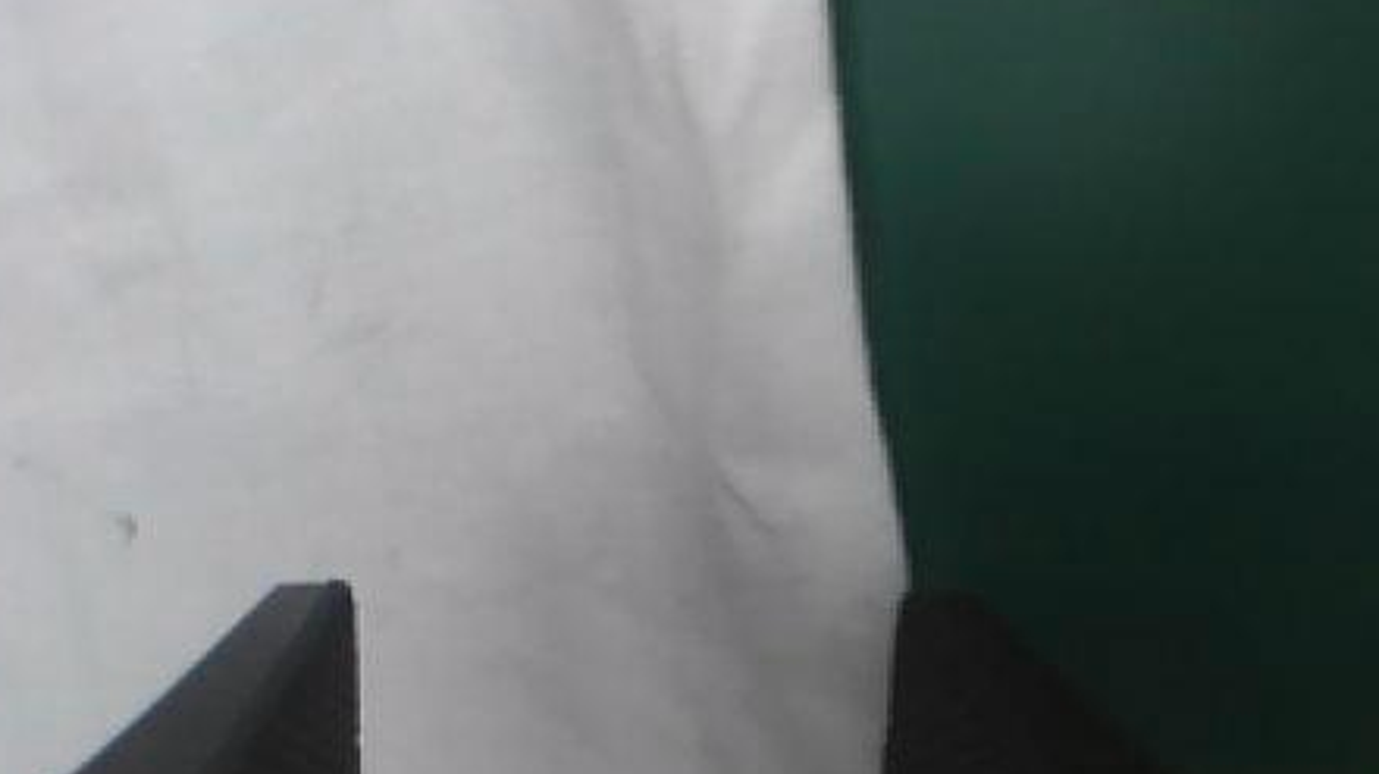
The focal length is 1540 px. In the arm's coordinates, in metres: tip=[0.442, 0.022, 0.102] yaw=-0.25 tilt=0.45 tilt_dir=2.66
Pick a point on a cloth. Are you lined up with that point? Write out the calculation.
Cloth: pixel (220, 114)
Going straight down, the gripper lands at: (708, 604)
Error right in the image ≈ -0.056 m
Error up in the image ≈ 0.039 m
Image right, in the arm's axes = (cos(yaw), sin(yaw)) = (cos(-0.25), sin(-0.25)) = (0.969, -0.247)
Image up, in the arm's axes = (-sin(yaw), cos(yaw)) = (0.247, 0.969)
Move = error right × image right + error up × image up = -0.056 × (0.969, -0.247) + 0.039 × (0.247, 0.969) = (-0.045, 0.052) m
Target = tip + move = (0.442, 0.022) + (-0.045, 0.052) = (0.397, 0.074) m
Length of the move = √((-0.045)² + 0.052²) = 0.069 m
Lined up (within 0.02 m)? 0.069 ≥ 0.02, so no
